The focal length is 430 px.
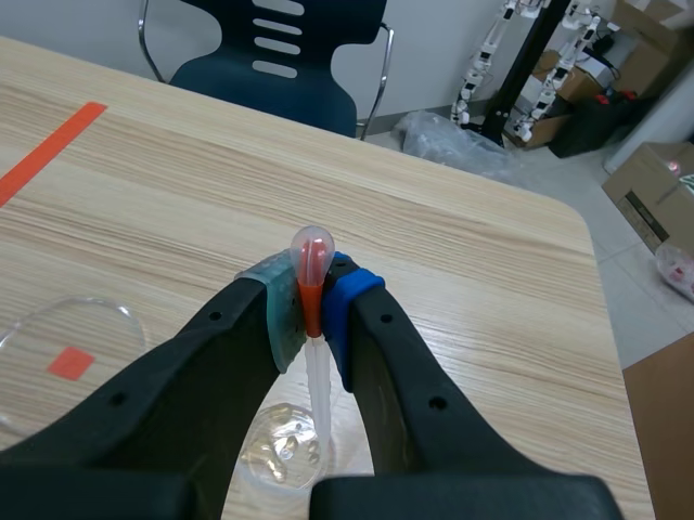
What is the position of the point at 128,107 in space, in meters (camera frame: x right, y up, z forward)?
(-0.229, 0.152, 0.427)

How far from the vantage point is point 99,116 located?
1.348ft

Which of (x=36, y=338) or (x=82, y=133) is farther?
(x=82, y=133)

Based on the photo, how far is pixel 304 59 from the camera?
3.293ft

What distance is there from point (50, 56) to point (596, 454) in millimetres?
638

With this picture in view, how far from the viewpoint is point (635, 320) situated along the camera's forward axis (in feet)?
4.524

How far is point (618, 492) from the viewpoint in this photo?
0.301m

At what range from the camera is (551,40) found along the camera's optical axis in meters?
1.509

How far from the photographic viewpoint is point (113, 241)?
33.4cm

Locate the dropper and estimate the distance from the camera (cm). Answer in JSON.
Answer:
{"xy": [311, 252], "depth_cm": 10.9}

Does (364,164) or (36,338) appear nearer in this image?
(36,338)

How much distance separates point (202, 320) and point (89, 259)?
0.952 ft

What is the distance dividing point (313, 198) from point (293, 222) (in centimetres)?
3.7

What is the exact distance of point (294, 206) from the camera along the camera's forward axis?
15.61 inches

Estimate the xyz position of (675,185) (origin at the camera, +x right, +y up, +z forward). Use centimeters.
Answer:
(116.9, 26.1, 152.2)

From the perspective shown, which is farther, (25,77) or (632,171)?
(632,171)

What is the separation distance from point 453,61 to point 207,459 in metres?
1.707

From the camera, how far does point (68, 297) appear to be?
0.300 m
